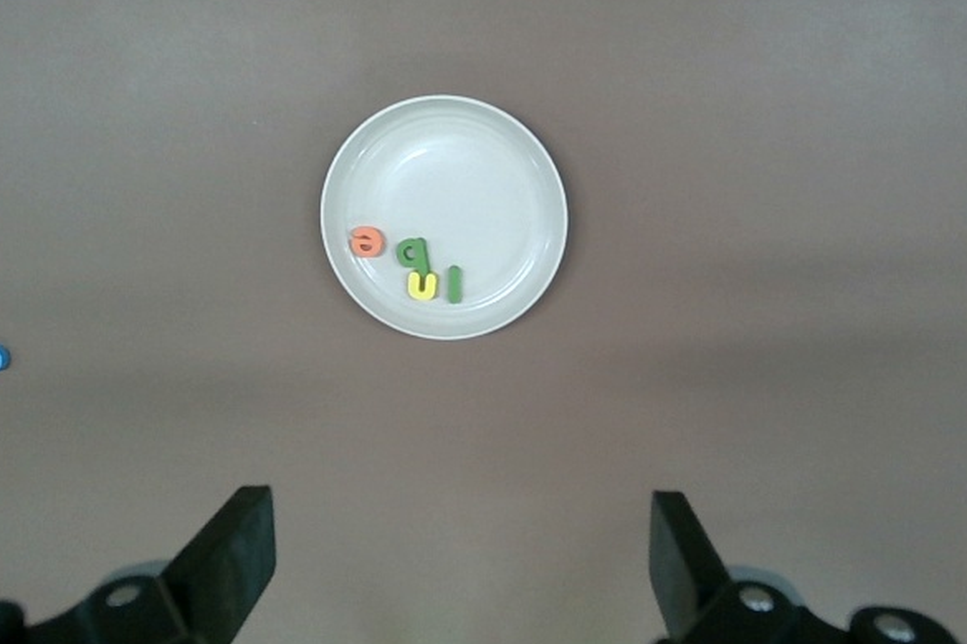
(1) How far does the plate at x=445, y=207 sit to either side of the jaws?
Solution: 3.9 cm left
(2) Tool tip moves 20 cm along its heading. Still short of the plate afterwards? (yes/no)
Solution: yes
(3) To aim the TCP right at the plate, is that up or down in the image?
Solution: up
